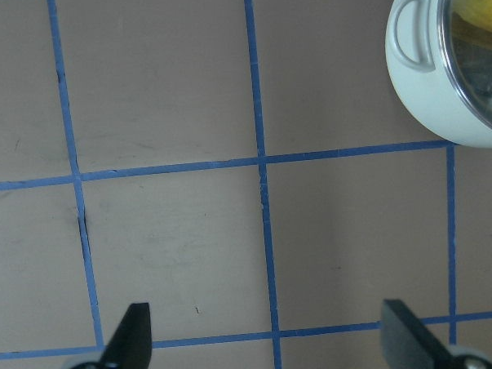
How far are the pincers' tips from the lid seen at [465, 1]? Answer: 393 millimetres
